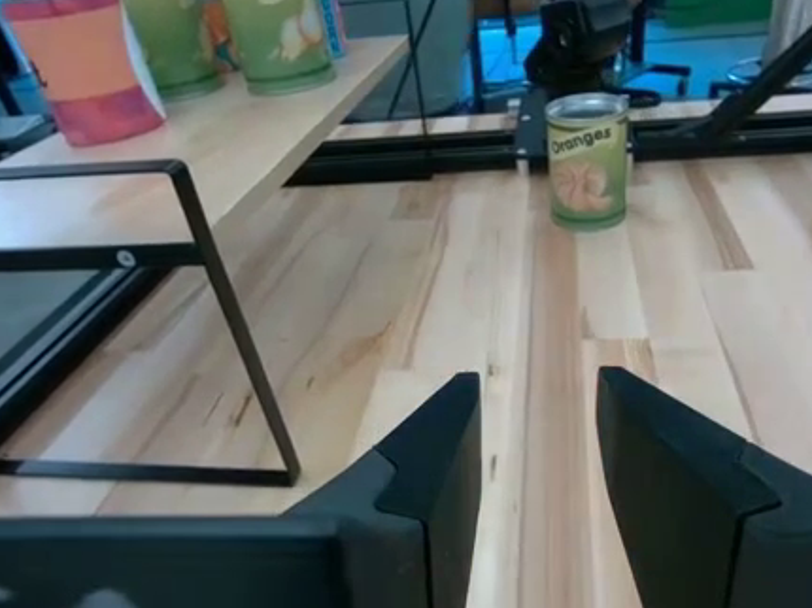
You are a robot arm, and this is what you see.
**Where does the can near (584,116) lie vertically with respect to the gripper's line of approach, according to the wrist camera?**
A correction of 1.9cm up.

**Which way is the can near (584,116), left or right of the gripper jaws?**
Right, I think.

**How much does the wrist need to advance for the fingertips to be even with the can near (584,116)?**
Estimated 41.0cm.

